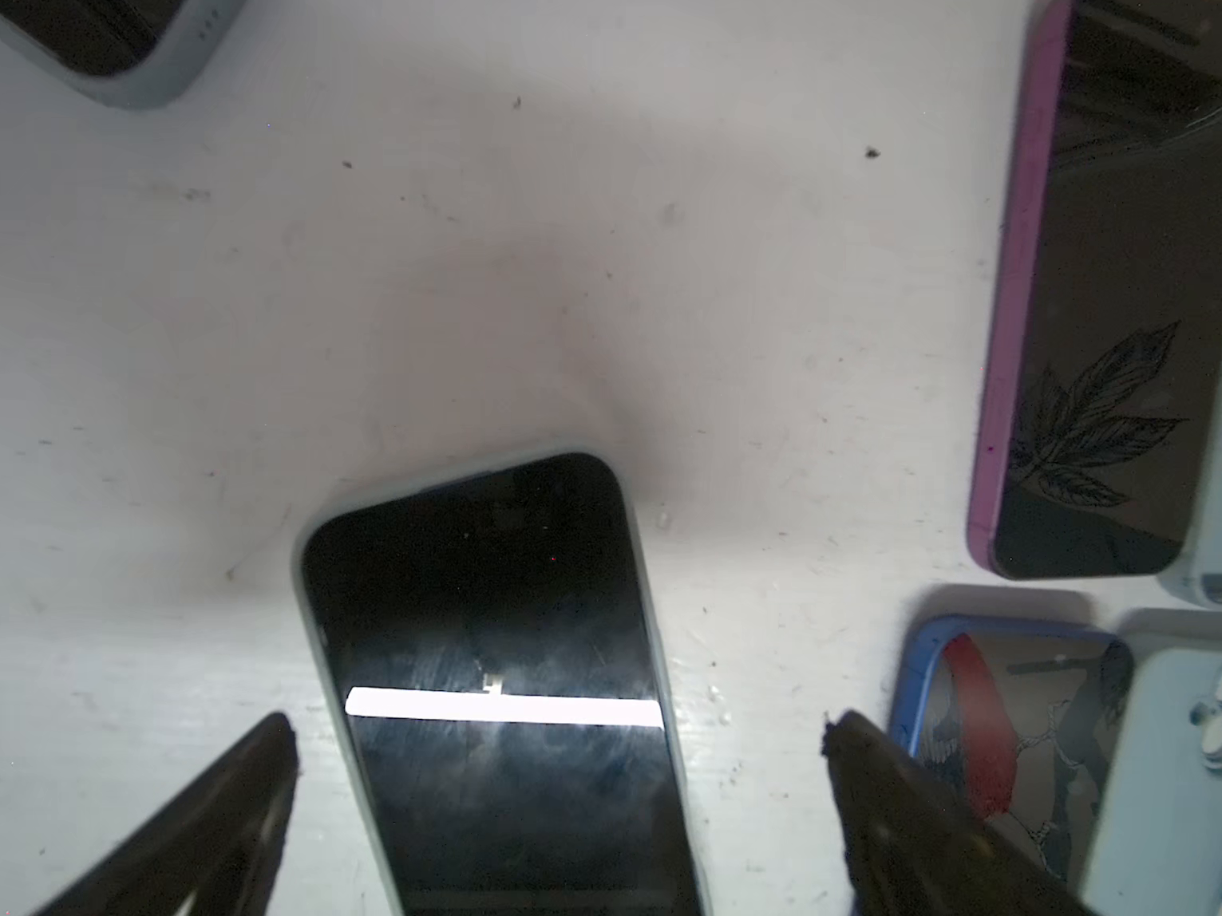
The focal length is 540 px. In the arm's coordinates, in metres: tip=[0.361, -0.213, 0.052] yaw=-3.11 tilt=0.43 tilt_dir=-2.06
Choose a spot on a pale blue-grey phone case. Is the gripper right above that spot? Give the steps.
Pale blue-grey phone case: pixel (1182, 811)
Where the gripper would land: (529, 652)
Error right in the picture ≈ 0.222 m
Error up in the picture ≈ -0.078 m
Picture right, in the arm's axes = (cos(yaw), sin(yaw)) = (cos(-3.11), sin(-3.11)) = (-1.000, -0.032)
Picture up, in the arm's axes = (-sin(yaw), cos(yaw)) = (0.032, -1.000)
Move = error right · picture right + error up · picture up = 0.222 · (-1.000, -0.032) + (-0.078) · (0.032, -1.000) = (-0.224, 0.071) m
New position = tip + move = (0.361, -0.213) + (-0.224, 0.071) = (0.137, -0.142) m
Distance to move = √((-0.224)² + 0.071²) = 0.235 m
Lined up (within 0.02 m)? 0.235 ≥ 0.02, so no
